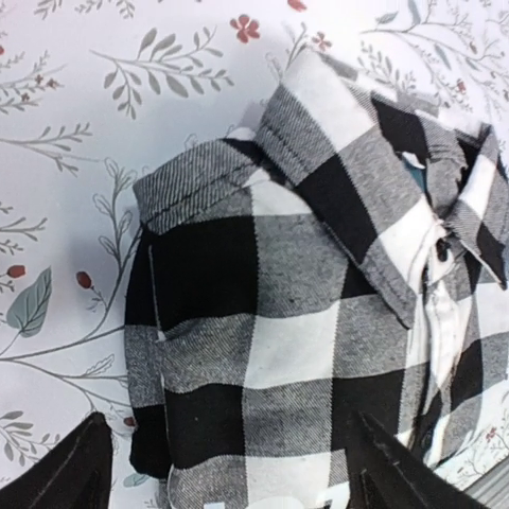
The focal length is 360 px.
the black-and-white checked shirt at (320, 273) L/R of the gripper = Right.
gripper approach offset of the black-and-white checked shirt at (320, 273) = 5 centimetres.
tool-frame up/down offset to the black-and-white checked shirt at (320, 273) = 3 centimetres up.
